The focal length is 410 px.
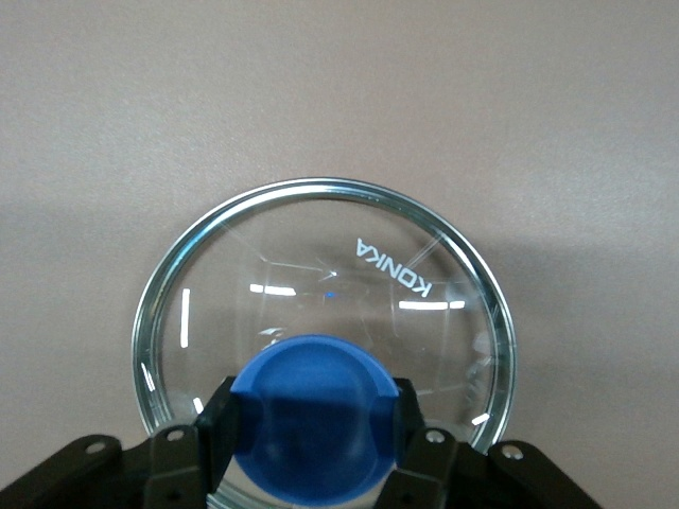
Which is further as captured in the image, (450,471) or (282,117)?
(282,117)

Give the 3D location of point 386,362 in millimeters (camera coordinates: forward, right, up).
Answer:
(191, 20, -48)

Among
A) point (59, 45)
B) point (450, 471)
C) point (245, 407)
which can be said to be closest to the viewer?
point (450, 471)

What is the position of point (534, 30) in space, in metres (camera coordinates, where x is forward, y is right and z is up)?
(0.185, 0.087, 0.104)

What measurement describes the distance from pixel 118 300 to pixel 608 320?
234mm

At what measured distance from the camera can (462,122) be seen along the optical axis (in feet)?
0.62

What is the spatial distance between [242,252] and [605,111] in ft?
0.59

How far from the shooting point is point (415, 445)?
0.364 ft

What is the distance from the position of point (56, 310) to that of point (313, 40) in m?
0.17

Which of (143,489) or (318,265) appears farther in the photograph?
(318,265)

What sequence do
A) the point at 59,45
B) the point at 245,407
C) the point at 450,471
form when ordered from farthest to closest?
1. the point at 59,45
2. the point at 245,407
3. the point at 450,471

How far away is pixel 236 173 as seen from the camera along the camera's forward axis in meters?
0.19

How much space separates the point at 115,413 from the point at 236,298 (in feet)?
0.27

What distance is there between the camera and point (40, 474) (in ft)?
0.32

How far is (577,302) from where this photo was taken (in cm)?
19.7

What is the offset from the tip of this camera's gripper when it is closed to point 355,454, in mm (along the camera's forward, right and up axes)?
(-24, 15, -5)

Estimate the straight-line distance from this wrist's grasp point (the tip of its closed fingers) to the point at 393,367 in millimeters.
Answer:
45

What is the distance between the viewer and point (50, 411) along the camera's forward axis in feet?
0.64

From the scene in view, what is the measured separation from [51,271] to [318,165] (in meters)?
0.13

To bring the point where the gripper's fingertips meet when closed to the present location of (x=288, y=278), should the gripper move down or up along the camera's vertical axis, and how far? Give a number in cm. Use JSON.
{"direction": "up", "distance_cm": 5.3}

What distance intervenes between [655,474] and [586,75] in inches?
7.87

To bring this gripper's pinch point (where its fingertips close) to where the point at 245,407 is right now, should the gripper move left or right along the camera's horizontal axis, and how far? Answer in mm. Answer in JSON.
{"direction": "left", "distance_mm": 22}

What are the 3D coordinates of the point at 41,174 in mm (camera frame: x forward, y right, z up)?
(184, -136, 38)

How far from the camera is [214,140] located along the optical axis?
0.607 feet

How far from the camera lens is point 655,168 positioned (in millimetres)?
193

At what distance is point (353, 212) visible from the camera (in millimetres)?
186
